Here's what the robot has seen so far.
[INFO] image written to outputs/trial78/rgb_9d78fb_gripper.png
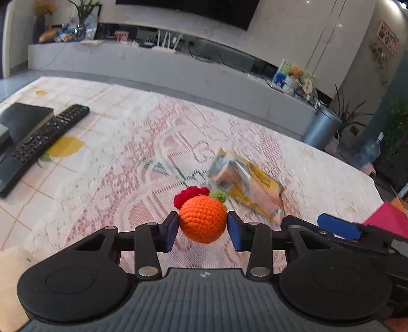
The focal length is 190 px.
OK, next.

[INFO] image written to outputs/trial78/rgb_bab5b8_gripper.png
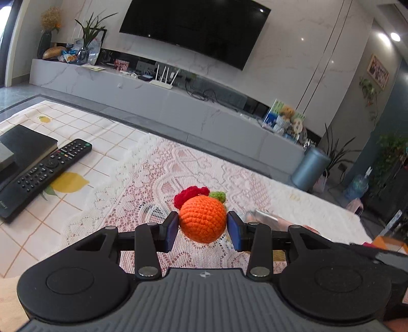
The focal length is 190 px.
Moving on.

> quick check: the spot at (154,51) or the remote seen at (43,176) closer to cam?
the remote seen at (43,176)
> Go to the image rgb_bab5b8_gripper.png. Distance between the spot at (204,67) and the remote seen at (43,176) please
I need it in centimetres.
around 166.4 centimeters
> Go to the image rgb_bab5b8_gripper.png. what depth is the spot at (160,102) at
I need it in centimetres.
around 149.9 centimeters
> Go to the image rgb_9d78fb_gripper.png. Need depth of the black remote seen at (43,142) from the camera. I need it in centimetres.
around 19.5 centimeters
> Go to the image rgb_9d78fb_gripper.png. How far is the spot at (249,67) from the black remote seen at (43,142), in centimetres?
around 178.1 centimeters
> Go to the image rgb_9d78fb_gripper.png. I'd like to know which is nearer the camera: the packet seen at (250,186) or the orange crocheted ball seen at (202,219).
the orange crocheted ball
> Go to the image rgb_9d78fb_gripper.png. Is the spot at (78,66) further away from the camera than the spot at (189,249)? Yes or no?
yes
